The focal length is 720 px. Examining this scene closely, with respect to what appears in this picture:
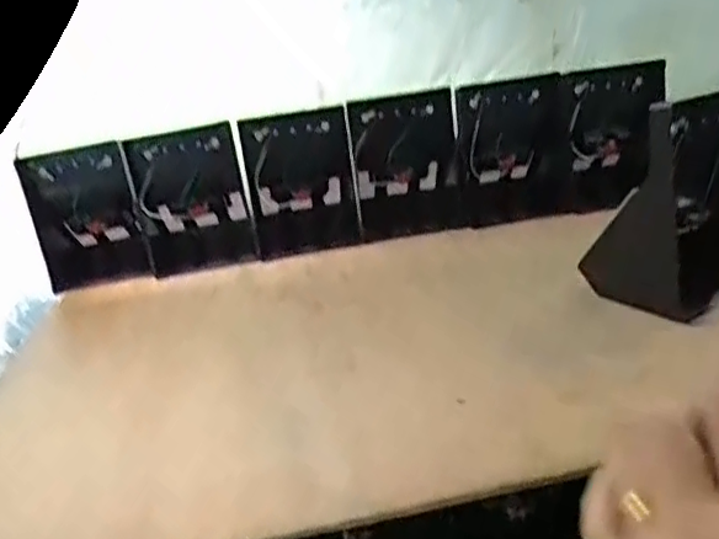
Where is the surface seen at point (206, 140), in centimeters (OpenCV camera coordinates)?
(-13.6, -11.4, 64.2)

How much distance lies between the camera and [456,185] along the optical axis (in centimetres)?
70.5

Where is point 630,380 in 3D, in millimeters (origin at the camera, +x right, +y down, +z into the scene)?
(152, 62, 405)

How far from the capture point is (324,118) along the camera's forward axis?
632 mm

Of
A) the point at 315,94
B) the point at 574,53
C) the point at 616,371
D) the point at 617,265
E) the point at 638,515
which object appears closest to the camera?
the point at 638,515

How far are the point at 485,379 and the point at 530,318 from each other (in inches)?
3.78

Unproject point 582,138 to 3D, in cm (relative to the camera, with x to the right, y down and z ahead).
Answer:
(20.5, -12.1, 66.4)

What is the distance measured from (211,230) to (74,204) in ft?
0.429

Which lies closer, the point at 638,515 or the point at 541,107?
the point at 638,515

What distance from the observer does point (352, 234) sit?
0.725 meters

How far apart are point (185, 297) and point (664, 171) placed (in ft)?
1.218

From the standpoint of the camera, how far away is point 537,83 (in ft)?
1.956

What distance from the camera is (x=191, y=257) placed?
2.444 feet

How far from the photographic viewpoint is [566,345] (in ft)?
1.477

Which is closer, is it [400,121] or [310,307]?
[310,307]

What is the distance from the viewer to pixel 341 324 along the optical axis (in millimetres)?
500

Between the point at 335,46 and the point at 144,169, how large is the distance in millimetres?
285

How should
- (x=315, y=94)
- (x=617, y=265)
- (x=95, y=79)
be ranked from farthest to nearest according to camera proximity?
(x=95, y=79) > (x=315, y=94) > (x=617, y=265)

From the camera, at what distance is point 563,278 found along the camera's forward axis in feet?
1.746

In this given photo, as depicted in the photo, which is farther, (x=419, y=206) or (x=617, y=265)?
(x=419, y=206)

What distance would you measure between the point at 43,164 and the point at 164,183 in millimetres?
108

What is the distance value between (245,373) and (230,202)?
0.291 metres

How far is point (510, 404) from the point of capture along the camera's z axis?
1.274 feet
